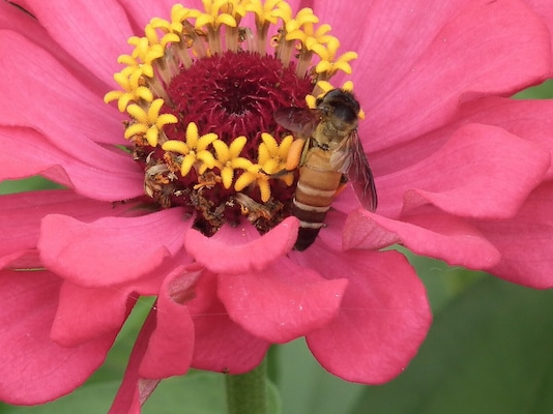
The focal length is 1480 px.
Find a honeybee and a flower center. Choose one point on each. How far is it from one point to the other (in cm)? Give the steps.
Honeybee: at (326, 158), depth ~ 13.9 cm
Flower center: at (225, 106), depth ~ 15.4 cm
Offset across the image ~ 1.1 cm
Depth offset = 15.4 - 13.9 = 1.5 cm
Distance = sqrt(offset across the image**2 + depth offset**2) = sqrt(1.1**2 + 1.5**2) = 1.9 cm
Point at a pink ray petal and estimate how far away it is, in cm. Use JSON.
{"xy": [34, 158], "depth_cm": 14.0}
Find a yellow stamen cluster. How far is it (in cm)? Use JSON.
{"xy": [208, 42], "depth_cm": 16.5}
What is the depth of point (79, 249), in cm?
12.8
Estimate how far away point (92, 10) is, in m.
0.162
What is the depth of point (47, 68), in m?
0.156
